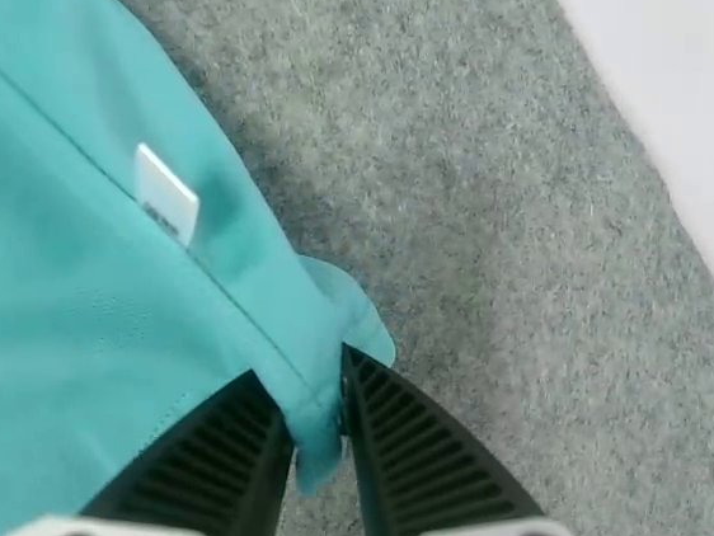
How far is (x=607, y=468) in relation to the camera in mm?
260

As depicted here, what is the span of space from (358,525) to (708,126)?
8.56 inches

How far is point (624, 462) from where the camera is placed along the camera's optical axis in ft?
0.870

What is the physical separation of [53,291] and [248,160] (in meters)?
0.069

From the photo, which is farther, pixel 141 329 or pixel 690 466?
pixel 690 466

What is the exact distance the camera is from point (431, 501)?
85 millimetres

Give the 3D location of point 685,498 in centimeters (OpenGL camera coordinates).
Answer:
(16.4, -11.5, -28.5)

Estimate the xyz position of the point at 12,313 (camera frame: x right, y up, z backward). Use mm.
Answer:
(-86, -11, -145)

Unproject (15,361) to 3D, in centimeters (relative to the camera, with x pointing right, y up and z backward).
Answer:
(-8.5, -2.3, -14.6)

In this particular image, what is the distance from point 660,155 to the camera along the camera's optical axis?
26.8 centimetres

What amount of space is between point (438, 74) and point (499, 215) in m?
0.061

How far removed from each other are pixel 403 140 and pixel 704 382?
0.682 feet

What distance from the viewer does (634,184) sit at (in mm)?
267

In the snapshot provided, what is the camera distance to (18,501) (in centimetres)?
14.5

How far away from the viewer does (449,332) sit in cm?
22.1

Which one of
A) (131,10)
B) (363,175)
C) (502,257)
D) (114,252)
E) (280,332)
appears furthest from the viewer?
(502,257)

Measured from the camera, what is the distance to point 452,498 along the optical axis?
0.085 meters

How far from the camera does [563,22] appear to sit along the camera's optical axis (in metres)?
0.246

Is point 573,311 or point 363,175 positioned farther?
point 573,311

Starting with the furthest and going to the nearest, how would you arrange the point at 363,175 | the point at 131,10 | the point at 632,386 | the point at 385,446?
the point at 632,386, the point at 363,175, the point at 131,10, the point at 385,446

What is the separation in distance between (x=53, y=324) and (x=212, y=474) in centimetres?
8.2

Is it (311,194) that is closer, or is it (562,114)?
(311,194)

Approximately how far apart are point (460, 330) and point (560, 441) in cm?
7.3
